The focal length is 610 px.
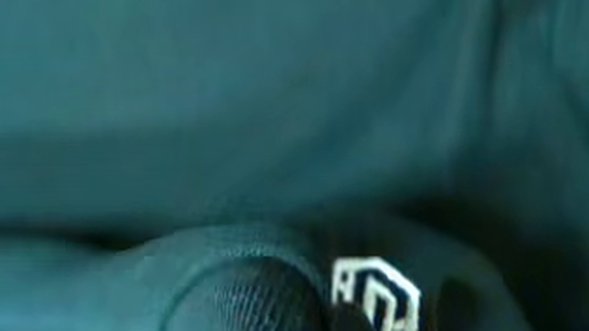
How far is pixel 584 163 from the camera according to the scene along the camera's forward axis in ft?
0.646

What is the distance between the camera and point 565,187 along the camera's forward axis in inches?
7.87

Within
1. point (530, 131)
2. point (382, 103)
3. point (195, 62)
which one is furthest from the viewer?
point (195, 62)

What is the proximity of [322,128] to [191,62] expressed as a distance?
67 millimetres

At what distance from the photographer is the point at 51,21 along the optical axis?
297 millimetres

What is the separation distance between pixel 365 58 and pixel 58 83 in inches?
6.29

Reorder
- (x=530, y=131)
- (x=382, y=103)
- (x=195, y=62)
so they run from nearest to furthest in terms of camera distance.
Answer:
(x=530, y=131), (x=382, y=103), (x=195, y=62)

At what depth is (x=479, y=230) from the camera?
0.701 ft

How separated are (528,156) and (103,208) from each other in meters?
0.194

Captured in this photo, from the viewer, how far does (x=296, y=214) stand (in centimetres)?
24.7

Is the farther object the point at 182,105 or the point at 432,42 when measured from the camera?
the point at 182,105

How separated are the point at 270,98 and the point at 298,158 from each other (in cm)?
2.7

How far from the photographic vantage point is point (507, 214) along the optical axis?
20.9 cm

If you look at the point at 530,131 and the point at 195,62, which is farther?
the point at 195,62

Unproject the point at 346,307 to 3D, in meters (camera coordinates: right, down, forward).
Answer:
(0.008, 0.020, 0.089)

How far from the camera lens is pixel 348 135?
235 mm

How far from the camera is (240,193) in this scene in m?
0.260

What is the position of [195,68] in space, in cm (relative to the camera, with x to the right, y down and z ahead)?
(-4.2, -4.2, 26.1)

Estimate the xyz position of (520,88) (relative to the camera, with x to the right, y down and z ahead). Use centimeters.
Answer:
(7.8, -2.6, 20.4)

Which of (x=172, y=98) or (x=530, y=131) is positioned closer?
(x=530, y=131)

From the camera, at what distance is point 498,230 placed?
211 mm

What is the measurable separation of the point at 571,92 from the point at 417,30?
0.186 feet

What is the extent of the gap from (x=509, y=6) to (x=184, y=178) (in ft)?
0.505
